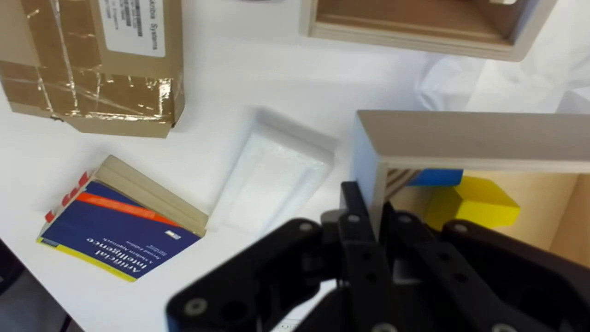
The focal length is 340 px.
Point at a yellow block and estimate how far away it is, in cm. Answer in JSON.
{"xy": [484, 204], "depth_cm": 16.8}
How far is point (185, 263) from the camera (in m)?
0.668
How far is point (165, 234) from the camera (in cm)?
54.6
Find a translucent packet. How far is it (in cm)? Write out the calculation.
Location: (267, 180)
Edge pixels: (235, 165), (308, 199)
Span in pixels = √((308 − 235)² + (199 − 165)²) = 81 px
Physical span ≈ 11.8 cm
Depth = focal length × physical span / span in pixels = 340 × 11.8 / 81 = 49.5 cm
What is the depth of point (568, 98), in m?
0.368
